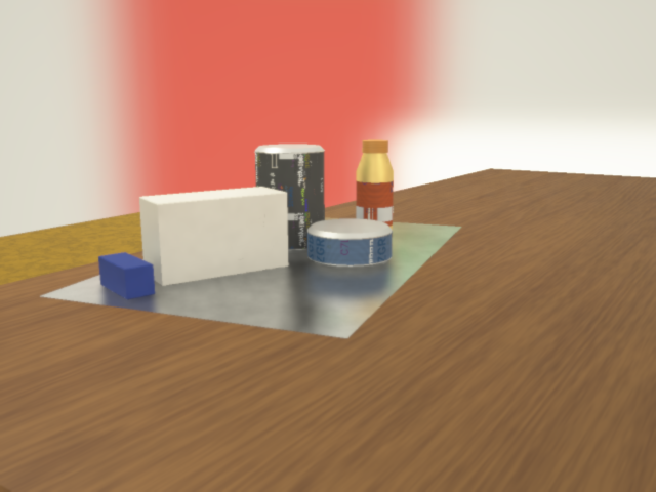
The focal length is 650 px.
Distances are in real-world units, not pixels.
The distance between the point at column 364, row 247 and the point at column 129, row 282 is 22 cm.
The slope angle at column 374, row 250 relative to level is 90 deg.
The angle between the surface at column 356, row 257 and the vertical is 0 deg.
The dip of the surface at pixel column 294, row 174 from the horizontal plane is 90 deg.
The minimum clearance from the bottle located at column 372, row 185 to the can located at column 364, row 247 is 5 cm.
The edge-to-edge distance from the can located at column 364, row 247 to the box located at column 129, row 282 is 16 cm.
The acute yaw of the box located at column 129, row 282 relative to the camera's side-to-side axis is 50 deg.
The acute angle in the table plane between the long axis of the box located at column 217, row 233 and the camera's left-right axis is 33 deg.
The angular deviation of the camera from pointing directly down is 77 deg.
